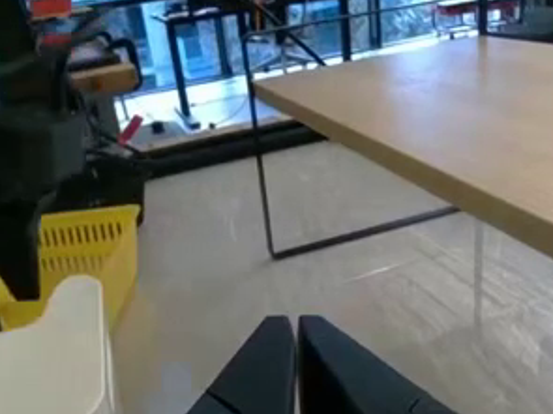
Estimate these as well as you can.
More than 50 centimetres between the camera and the surface at [495, 124]? True or false?
false
Distance from the surface at [104, 177] to the surface at [255, 281]? No need to be exact. Don't use digits.
twenty-five centimetres
Tell me the distance from the camera to the surface at [370, 10]. No need to be exact. Don't use digits.
two hundred seventy-eight centimetres
Measure the straight-line distance from the surface at [388, 192] to the surface at [495, 124]. No need to be exact. Don't use digits.
thirty-five centimetres
